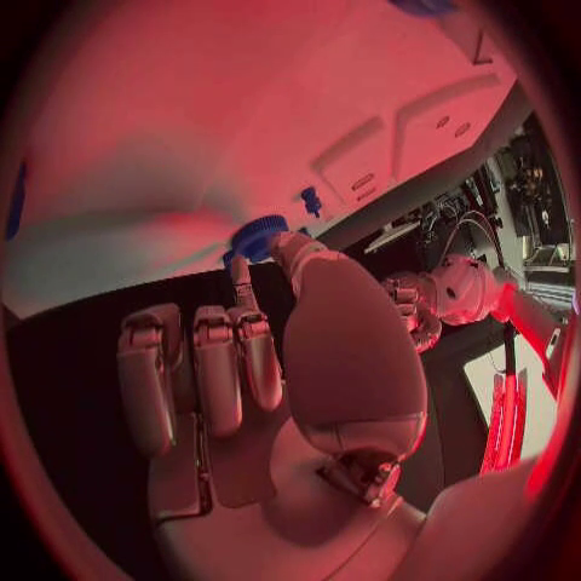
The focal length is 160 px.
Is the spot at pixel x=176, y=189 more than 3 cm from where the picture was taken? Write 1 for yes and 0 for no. 1
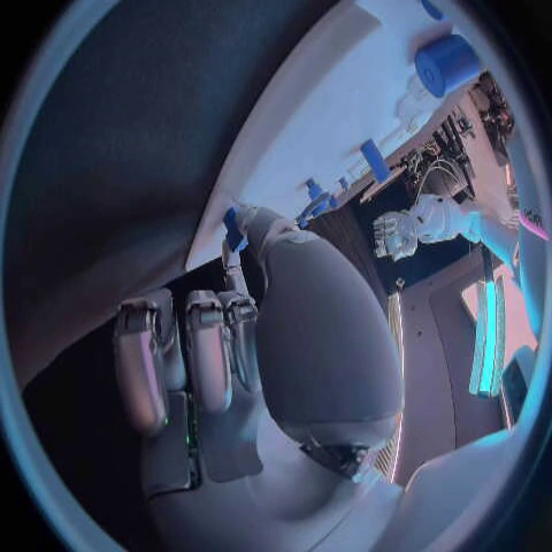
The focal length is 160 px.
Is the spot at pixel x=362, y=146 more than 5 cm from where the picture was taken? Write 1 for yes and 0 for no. 1
